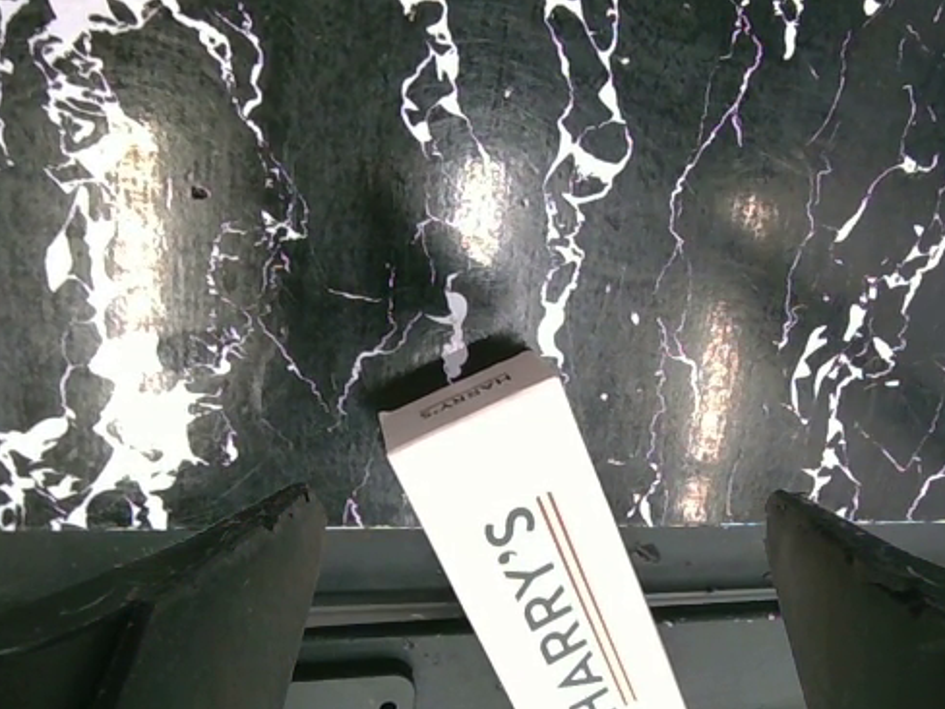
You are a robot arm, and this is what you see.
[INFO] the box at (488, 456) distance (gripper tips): 83 mm
